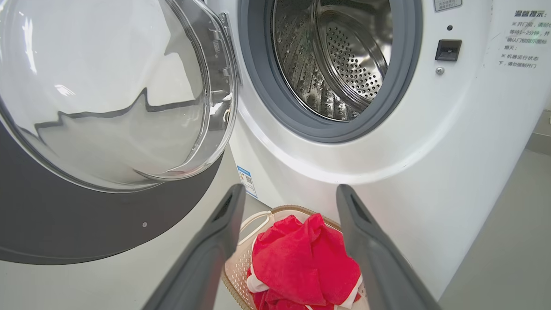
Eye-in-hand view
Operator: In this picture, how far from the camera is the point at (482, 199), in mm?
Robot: 282 mm or so.
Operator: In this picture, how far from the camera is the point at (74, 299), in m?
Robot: 0.613 m from the camera.
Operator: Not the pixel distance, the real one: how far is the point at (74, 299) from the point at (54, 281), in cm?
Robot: About 13.1 cm apart.
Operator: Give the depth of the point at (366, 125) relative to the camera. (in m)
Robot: It's about 0.379 m away.
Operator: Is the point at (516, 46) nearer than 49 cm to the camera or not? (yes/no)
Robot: yes
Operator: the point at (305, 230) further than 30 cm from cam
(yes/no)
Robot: yes
